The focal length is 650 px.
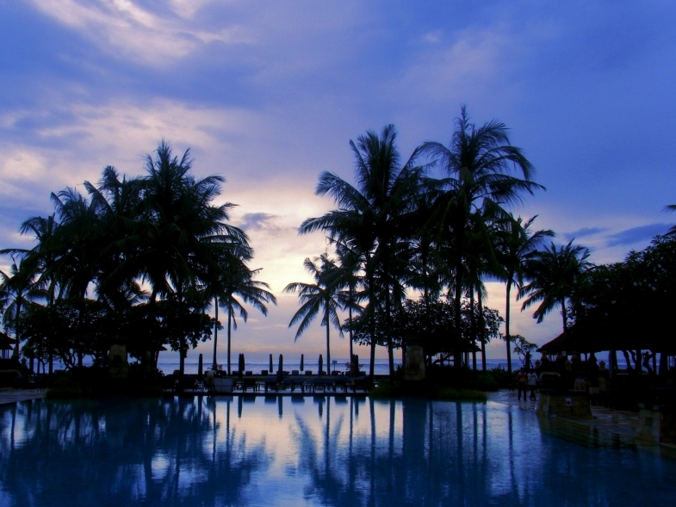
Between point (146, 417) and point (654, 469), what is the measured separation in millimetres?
11349

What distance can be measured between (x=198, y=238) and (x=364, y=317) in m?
7.25

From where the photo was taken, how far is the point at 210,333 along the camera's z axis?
25471mm

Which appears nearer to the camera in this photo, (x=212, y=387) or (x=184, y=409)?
(x=184, y=409)

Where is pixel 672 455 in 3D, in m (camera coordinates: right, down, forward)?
(5.02, 3.04, 9.96)

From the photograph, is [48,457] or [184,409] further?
[184,409]

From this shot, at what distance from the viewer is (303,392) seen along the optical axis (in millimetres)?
24857

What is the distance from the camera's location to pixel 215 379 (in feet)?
83.0

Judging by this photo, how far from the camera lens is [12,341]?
31.7 meters

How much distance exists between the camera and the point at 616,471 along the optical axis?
346 inches

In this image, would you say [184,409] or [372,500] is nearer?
[372,500]

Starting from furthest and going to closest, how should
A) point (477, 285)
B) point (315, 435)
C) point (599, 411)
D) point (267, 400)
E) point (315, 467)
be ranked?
point (477, 285) > point (267, 400) > point (599, 411) > point (315, 435) > point (315, 467)

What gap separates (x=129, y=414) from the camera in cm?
1629

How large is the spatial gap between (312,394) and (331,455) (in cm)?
1466

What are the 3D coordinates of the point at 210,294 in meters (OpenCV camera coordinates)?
(-5.08, 1.65, 25.46)

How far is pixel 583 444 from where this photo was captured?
11269mm

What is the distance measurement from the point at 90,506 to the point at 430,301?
18.7m

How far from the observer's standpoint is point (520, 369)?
28.3 metres

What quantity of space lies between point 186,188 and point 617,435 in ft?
60.1

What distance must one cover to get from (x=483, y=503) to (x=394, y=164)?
18948 mm

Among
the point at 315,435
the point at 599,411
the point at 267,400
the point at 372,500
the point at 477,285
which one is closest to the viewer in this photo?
the point at 372,500

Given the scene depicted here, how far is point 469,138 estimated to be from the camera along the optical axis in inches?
945

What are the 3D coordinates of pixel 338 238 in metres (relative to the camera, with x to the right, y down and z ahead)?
(0.02, -0.62, 26.14)
